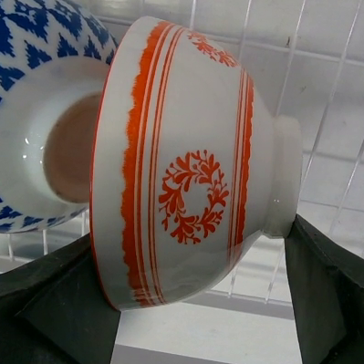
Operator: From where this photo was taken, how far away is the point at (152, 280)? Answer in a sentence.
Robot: Seen from the camera, the point at (152, 280) lies at a depth of 10.7 cm.
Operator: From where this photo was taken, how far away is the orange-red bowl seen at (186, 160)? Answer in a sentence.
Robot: Seen from the camera, the orange-red bowl seen at (186, 160) lies at a depth of 9.7 cm.
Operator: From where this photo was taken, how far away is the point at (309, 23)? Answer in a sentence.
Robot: Seen from the camera, the point at (309, 23) lies at a depth of 20.7 cm.
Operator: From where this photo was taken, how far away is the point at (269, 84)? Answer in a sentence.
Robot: Seen from the camera, the point at (269, 84) lies at a depth of 22.7 cm.
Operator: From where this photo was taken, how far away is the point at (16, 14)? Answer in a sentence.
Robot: Seen from the camera, the point at (16, 14) lies at a depth of 12.8 cm.
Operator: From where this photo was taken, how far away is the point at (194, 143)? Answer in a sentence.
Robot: Seen from the camera, the point at (194, 143) lies at a depth of 9.8 cm.
